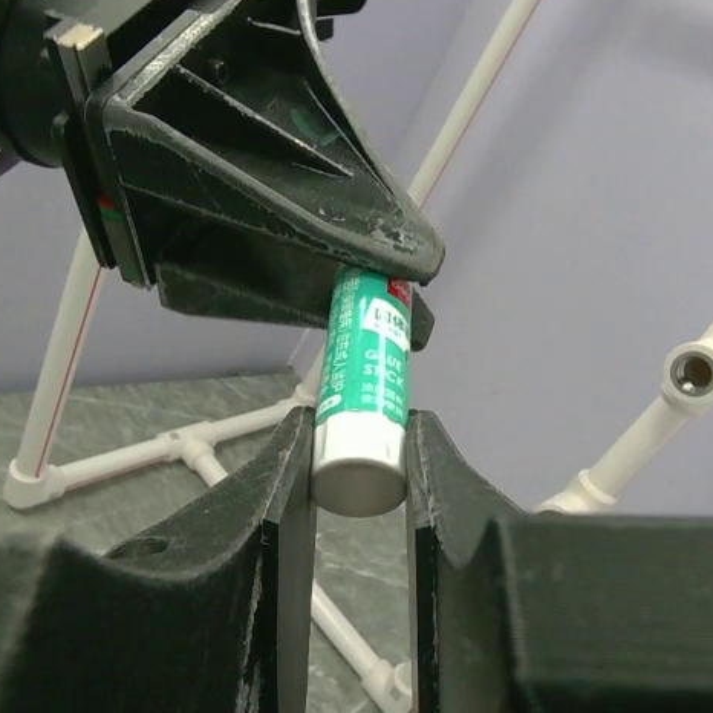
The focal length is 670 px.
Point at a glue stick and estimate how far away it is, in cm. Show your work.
Pixel: (361, 415)
Opposite edges: (320, 391), (407, 394)
Apparent size = √((407 − 320)² + (394 − 391)²) = 87 px
Actual size ≈ 1.8 cm
Distance = focal length × actual size / apparent size = 670 × 1.8 / 87 = 13.9 cm
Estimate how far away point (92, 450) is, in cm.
72.6
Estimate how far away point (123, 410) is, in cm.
79.7
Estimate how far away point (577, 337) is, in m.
0.725
